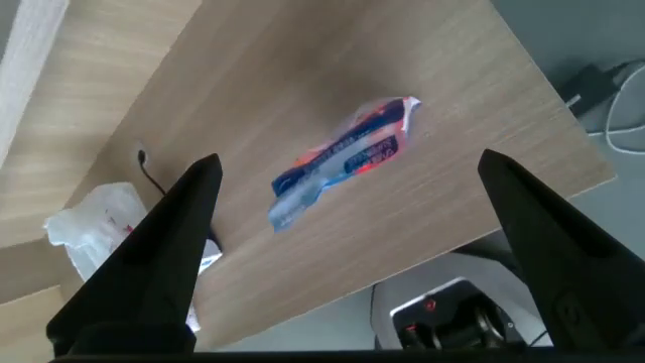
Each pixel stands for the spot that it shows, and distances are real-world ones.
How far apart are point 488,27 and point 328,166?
215 millimetres

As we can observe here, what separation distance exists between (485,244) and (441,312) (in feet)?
0.731

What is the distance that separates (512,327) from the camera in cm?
82.6

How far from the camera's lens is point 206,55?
0.511 meters

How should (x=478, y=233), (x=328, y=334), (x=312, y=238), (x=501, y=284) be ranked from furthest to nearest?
1. (x=328, y=334)
2. (x=501, y=284)
3. (x=312, y=238)
4. (x=478, y=233)

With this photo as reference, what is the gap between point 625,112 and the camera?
0.835 meters

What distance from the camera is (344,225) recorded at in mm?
422

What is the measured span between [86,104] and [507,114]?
0.626 metres

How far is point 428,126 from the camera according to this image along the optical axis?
0.360 m

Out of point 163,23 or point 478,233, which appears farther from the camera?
point 163,23

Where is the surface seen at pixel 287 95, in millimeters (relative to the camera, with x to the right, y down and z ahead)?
(-46, -114, 442)

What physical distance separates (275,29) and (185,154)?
10.27 inches

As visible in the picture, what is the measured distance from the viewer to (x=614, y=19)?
82.9 centimetres

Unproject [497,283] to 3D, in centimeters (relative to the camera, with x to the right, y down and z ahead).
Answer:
(45.1, 26.7, 84.6)

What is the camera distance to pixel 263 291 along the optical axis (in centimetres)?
49.9

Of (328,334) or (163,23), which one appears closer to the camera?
(163,23)

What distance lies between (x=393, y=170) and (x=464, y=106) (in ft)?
0.332

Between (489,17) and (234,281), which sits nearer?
(489,17)

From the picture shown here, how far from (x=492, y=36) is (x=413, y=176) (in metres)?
0.160

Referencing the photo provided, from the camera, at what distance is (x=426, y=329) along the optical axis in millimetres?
939

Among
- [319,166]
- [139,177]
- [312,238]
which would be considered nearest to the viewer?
[319,166]

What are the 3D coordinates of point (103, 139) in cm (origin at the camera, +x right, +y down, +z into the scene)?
(-44.1, -8.2, 66.0)

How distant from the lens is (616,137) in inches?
33.56
